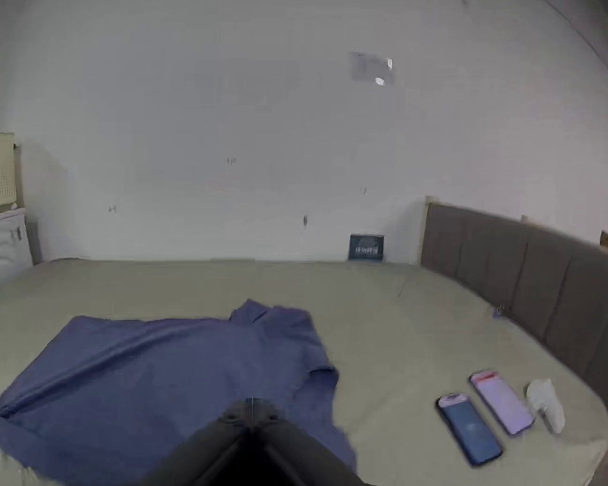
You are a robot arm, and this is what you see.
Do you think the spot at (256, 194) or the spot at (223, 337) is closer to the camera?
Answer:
Looks like the spot at (223, 337).
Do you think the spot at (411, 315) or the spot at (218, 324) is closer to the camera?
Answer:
Looks like the spot at (218, 324).
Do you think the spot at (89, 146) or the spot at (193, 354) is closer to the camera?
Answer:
Looks like the spot at (193, 354).
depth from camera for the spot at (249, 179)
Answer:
Roughly 117.8 cm from the viewpoint.
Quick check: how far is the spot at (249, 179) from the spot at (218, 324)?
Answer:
It comes to 78.2 cm.
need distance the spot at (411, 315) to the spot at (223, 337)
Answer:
My estimate is 50.0 cm.
